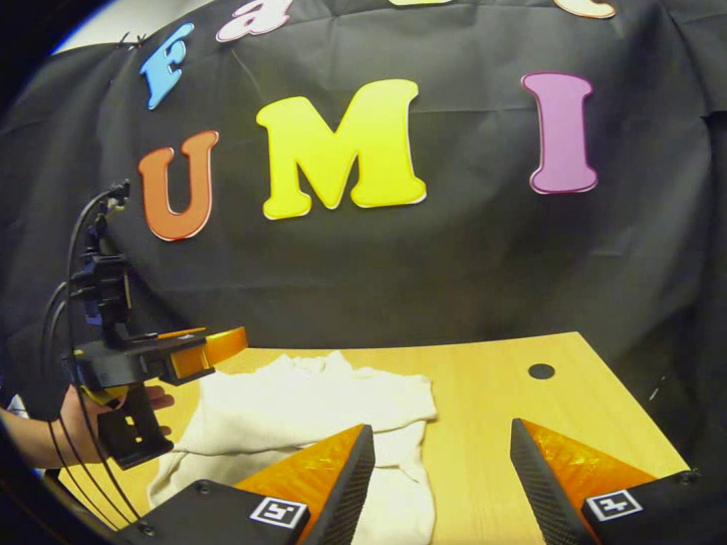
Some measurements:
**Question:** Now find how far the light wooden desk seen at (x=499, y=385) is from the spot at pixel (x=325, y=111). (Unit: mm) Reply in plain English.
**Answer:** I'd say 719 mm.

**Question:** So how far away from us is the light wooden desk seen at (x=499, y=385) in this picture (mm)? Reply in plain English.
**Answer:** It's 516 mm away.

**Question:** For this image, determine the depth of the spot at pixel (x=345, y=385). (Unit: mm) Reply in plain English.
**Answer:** About 597 mm.

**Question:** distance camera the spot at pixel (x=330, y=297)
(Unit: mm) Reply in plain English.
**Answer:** I'd say 736 mm.

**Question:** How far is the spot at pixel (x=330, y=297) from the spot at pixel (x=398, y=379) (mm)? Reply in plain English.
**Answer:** roughly 265 mm

